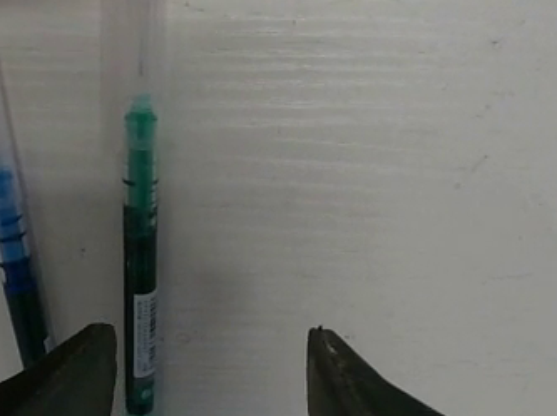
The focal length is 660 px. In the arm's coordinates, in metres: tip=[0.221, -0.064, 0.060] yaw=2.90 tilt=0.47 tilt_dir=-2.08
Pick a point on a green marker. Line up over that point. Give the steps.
Green marker: pixel (141, 298)
Going straight down, the gripper lands at: (191, 249)
Offset right in the image ~ -0.016 m
Offset up in the image ~ -0.011 m
Image right, in the arm's axes = (cos(yaw), sin(yaw)) = (cos(2.90), sin(2.90)) = (-0.971, 0.239)
Image up, in the arm's axes = (-sin(yaw), cos(yaw)) = (-0.239, -0.971)
Move = offset right * image right + offset up * image up = -0.016 * (-0.971, 0.239) + (-0.011) * (-0.239, -0.971) = (0.018, 0.007) m
Goal = tip + move = (0.221, -0.064) + (0.018, 0.007) = (0.239, -0.057) m
Length of the move = sqrt(0.018**2 + 0.007**2) = 0.019 m
Lined up already (within 0.02 m)? 0.019 < 0.02, so yes
